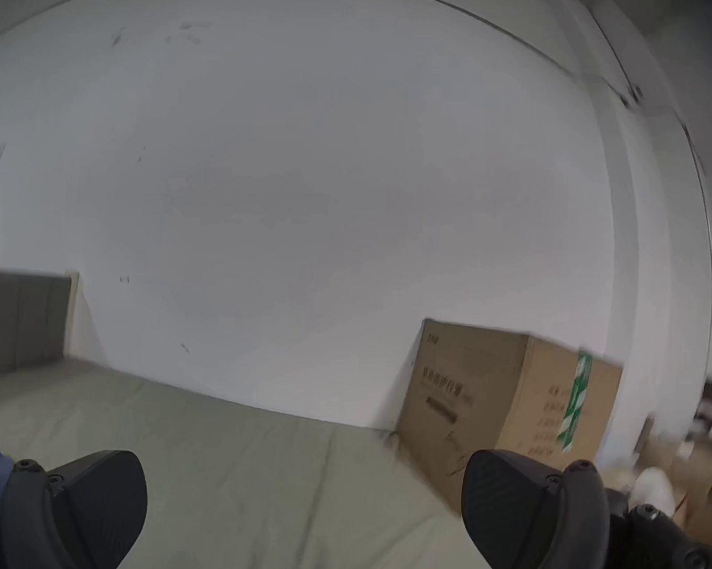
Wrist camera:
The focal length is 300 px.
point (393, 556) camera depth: 40.7 cm
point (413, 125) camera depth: 126.0 cm
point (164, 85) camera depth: 103.9 cm
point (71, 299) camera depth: 85.4 cm
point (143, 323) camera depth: 96.8 cm
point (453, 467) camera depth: 71.4 cm
